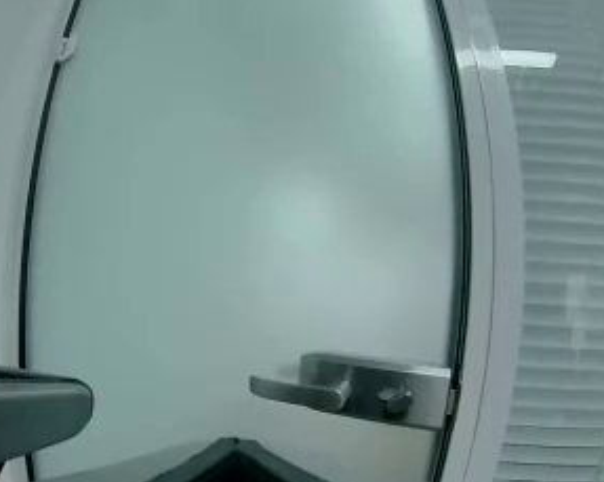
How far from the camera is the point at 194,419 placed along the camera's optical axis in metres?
0.393

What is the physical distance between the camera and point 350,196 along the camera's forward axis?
0.381m

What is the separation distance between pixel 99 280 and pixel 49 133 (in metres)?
0.417

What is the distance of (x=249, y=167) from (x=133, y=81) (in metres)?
0.333

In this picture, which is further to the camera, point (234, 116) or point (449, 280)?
point (234, 116)

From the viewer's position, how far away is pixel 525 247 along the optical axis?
0.293 meters

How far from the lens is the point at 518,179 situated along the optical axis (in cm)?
30.5

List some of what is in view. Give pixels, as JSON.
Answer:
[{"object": "handle", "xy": [356, 386]}]

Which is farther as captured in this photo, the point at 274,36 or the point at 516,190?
the point at 274,36

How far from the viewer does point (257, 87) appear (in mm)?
446

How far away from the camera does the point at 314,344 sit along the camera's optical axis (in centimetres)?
36.5

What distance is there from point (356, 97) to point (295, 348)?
12.57 inches

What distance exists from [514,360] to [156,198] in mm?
509

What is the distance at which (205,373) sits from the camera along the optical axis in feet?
1.314

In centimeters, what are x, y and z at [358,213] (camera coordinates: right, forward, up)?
(6.6, 37.5, 3.2)

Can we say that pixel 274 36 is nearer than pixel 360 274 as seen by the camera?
No

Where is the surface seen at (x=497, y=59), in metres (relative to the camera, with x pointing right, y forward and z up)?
(0.225, 0.329, 0.208)

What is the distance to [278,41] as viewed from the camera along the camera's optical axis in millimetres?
449
